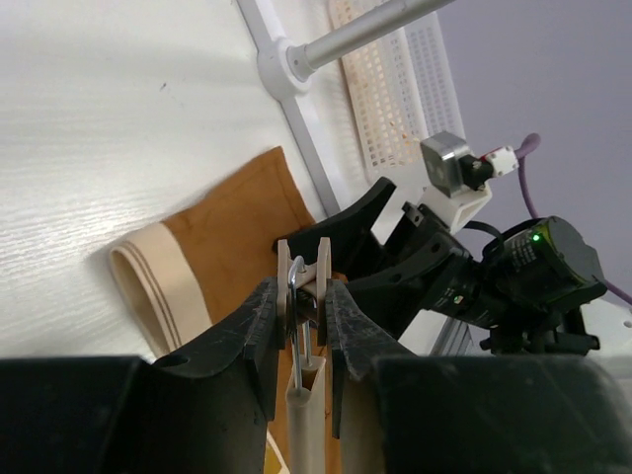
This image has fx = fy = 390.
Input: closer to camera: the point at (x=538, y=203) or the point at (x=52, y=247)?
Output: The point at (x=52, y=247)
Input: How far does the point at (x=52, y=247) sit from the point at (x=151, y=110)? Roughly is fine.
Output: ~5 inches
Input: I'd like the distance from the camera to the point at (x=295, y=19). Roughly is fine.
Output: ~18 inches
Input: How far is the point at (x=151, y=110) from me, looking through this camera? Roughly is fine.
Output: ~10 inches
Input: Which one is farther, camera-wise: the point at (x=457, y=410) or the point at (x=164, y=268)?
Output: The point at (x=164, y=268)
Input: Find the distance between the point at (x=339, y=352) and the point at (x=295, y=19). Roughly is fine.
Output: ~19 inches
